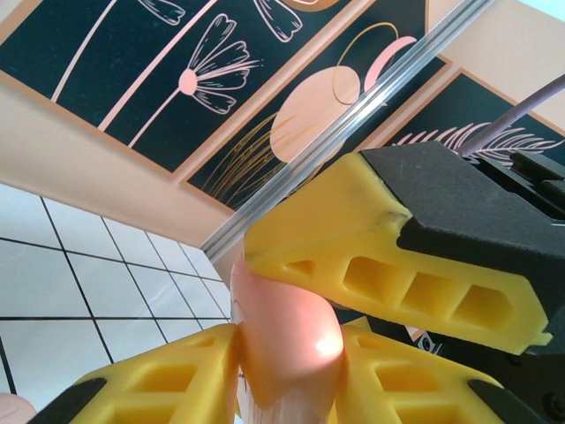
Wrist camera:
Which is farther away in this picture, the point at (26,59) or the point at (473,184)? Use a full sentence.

For the point at (26,59) versus the point at (473,184), the deeper object is the point at (26,59).

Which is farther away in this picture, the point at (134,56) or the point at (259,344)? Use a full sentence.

For the point at (134,56) versus the point at (259,344), the deeper object is the point at (134,56).

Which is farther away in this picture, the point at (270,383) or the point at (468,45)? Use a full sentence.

For the point at (270,383) versus the point at (468,45), the deeper object is the point at (468,45).

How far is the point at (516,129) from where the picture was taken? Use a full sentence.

From where the picture was taken, the point at (516,129) is about 71.6 centimetres away.

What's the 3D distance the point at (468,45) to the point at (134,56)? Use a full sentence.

Taking depth into account, the point at (468,45) and the point at (134,56) are 74.8 centimetres apart.

